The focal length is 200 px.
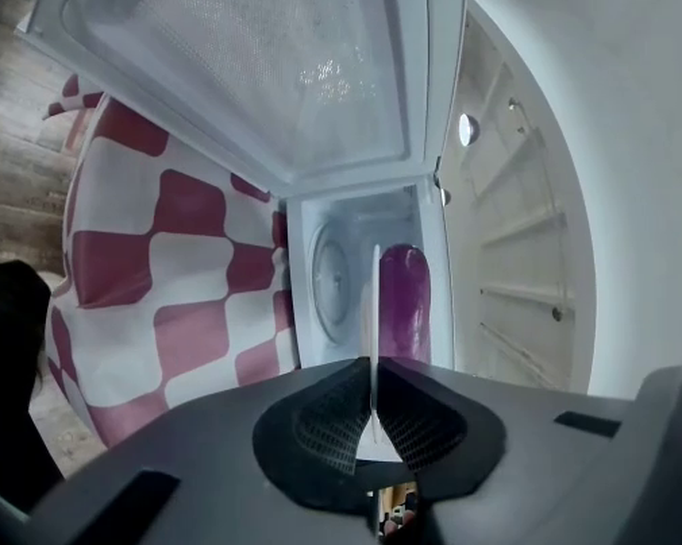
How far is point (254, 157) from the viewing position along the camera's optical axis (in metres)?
0.21

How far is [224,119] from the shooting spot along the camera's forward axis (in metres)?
0.15

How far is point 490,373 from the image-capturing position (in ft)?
14.37

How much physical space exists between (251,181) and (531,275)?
14.859 ft

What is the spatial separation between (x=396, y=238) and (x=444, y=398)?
47.8cm

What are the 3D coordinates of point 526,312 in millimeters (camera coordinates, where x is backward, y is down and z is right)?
(-3059, 876, 3617)

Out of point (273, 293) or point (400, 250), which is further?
point (273, 293)

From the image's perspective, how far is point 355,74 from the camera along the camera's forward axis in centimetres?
11.4

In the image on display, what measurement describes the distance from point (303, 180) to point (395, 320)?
0.758ft

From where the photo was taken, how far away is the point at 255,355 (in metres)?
0.25

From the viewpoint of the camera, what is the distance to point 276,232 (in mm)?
320

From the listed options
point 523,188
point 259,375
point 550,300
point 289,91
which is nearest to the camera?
point 289,91

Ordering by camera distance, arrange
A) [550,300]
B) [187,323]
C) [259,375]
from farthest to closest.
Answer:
1. [550,300]
2. [259,375]
3. [187,323]

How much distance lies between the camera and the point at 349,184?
27.3 cm

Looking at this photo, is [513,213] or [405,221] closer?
[405,221]

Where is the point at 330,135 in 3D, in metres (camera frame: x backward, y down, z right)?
(-0.187, -0.142, -0.015)

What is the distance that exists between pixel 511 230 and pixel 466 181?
1.98 meters

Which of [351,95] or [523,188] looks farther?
[523,188]

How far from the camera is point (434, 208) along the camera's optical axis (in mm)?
249

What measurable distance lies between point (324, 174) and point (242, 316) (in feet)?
0.69

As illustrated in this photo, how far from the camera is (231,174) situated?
230 mm

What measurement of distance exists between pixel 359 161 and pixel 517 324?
4973mm

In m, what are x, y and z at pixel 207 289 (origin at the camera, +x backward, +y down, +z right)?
(-0.196, 0.019, -0.138)
